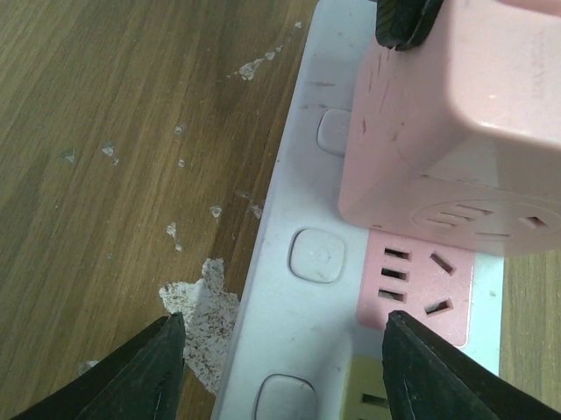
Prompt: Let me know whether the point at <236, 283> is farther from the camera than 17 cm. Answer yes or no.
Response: no

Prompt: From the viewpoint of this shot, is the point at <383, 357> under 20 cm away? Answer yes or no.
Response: yes

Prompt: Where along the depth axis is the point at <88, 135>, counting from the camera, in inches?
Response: about 5.5 in

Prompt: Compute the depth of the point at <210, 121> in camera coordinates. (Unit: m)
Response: about 0.145 m

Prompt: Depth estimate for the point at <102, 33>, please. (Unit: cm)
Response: about 15.3 cm

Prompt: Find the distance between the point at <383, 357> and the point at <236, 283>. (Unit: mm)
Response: about 58 mm

